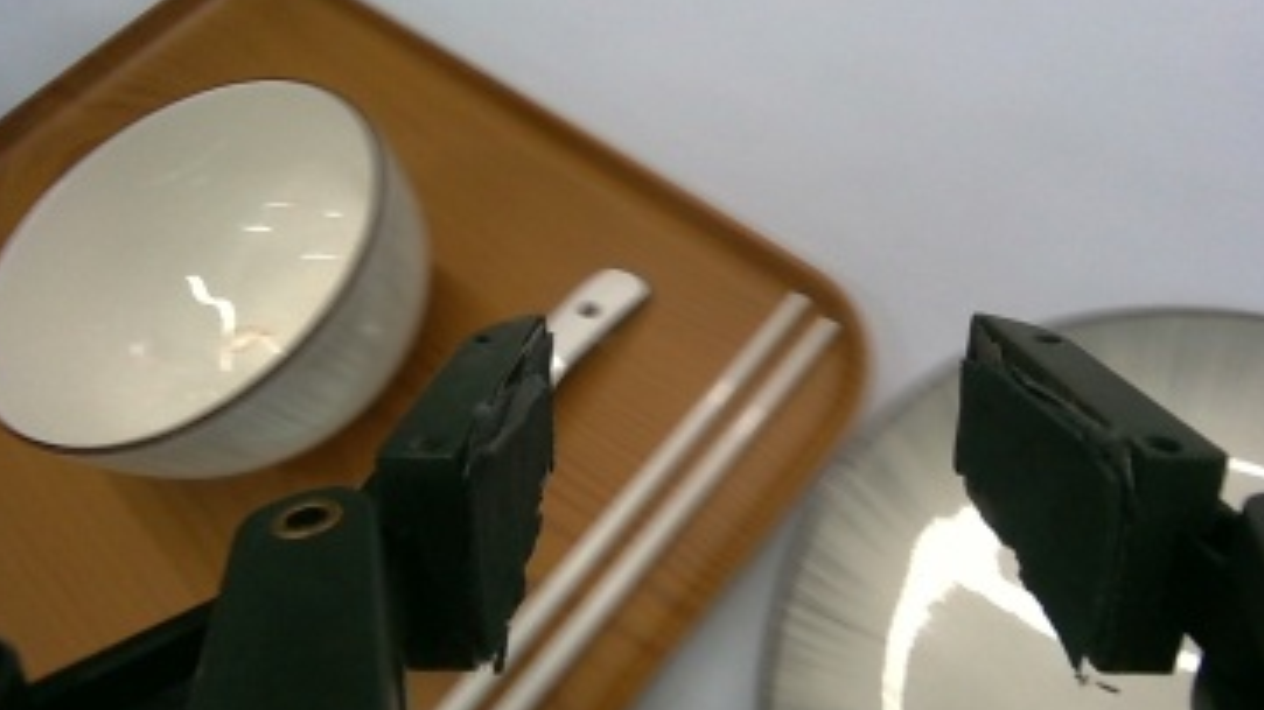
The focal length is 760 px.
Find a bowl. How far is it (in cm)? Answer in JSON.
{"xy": [201, 302], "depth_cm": 23.1}
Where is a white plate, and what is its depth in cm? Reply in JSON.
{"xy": [919, 655], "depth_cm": 17.9}
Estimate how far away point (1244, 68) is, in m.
0.24
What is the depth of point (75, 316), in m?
0.21
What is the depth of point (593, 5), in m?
0.31
